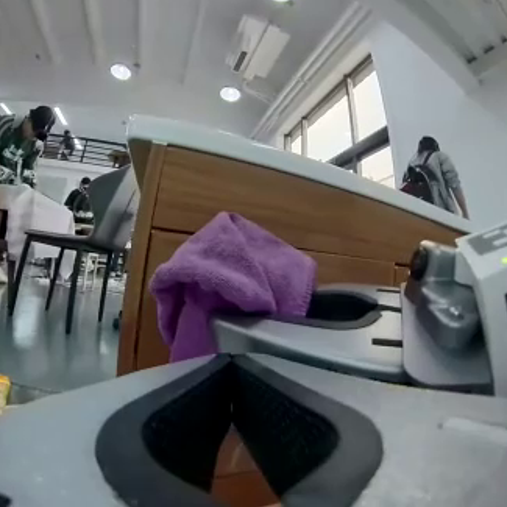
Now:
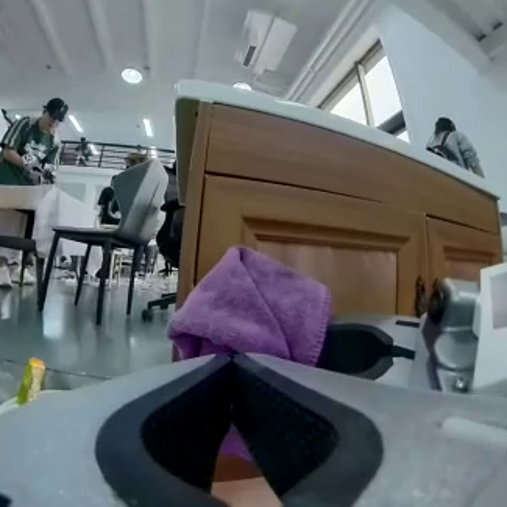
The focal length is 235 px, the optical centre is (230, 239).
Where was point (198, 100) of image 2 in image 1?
[151, 142]
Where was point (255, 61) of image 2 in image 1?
[245, 66]
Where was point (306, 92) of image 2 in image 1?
[294, 101]
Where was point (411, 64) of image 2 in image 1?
[399, 81]
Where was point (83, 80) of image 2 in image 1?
[72, 73]
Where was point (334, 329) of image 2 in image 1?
moved
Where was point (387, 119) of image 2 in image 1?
[372, 133]
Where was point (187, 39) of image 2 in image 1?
[180, 40]
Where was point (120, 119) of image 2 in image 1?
[107, 114]
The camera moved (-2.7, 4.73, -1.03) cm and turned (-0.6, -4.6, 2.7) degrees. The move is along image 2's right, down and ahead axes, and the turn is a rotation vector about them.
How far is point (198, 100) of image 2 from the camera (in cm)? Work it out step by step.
Same point in image 1: (151, 142)
Lens distortion: too large to triangulate
Depth ≈ 20.1 cm
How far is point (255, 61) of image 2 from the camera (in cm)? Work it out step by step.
Same point in image 1: (245, 66)
Lens distortion: too large to triangulate
Depth ≈ 465.5 cm
